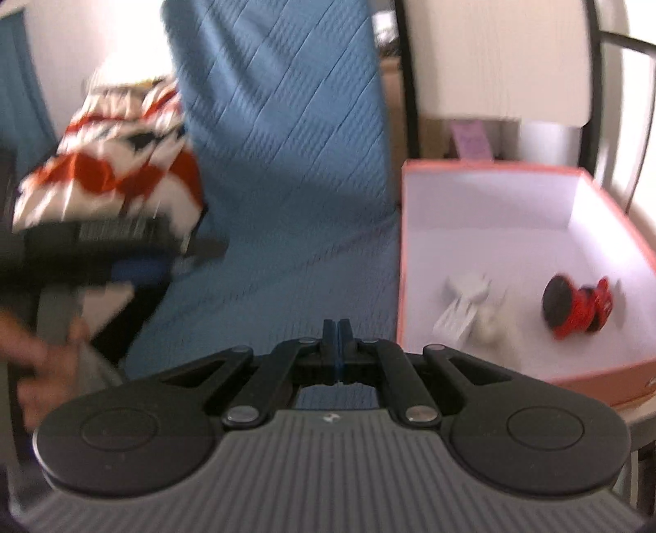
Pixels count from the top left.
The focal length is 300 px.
<question>Quick one: depth of the point at (123,94)?
[1] 102.7 cm [2] 27.9 cm [3] 14.5 cm [4] 53.5 cm</question>
<answer>[1] 102.7 cm</answer>
<question>How far does the point at (399,402) sit from the point at (333,91)?
[1] 80.2 cm [2] 44.7 cm [3] 25.0 cm [4] 143.7 cm</question>
<answer>[2] 44.7 cm</answer>
<question>i need the depth for the point at (444,67)
[1] 35.7 cm [2] 73.2 cm</question>
<answer>[1] 35.7 cm</answer>
<question>distance camera the point at (269,265)
[1] 48.7 cm [2] 26.7 cm</question>
<answer>[1] 48.7 cm</answer>
<question>Say the depth of the point at (465,133).
[1] 180.8 cm [2] 121.2 cm</question>
<answer>[2] 121.2 cm</answer>
<question>Which sits closer to the camera, the point at (333,91) or the point at (399,402), in this frame?
[1] the point at (333,91) [2] the point at (399,402)</question>
<answer>[2] the point at (399,402)</answer>
